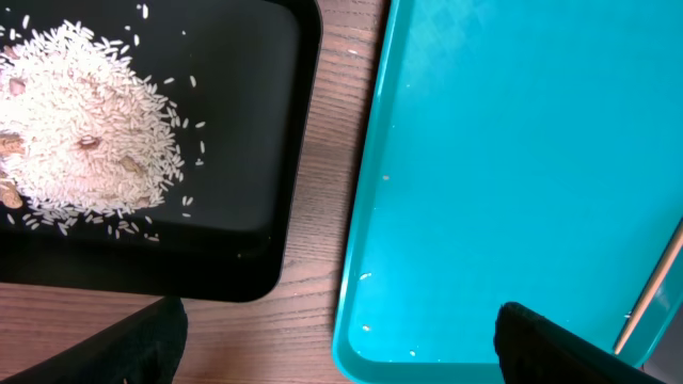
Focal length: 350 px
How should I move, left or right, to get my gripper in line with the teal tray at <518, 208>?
Right
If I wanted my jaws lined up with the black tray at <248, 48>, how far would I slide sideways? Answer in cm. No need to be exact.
Left 5 cm
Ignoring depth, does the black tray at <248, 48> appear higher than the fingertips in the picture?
Yes
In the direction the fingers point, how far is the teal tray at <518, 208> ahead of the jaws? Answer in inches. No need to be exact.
6 in
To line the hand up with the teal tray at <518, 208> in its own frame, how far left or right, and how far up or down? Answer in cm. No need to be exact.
Right 13 cm / down 5 cm
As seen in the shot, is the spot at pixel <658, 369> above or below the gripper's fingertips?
Below
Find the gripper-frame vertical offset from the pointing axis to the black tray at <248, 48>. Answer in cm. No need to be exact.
Up 6 cm
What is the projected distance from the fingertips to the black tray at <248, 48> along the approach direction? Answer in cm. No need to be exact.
14 cm
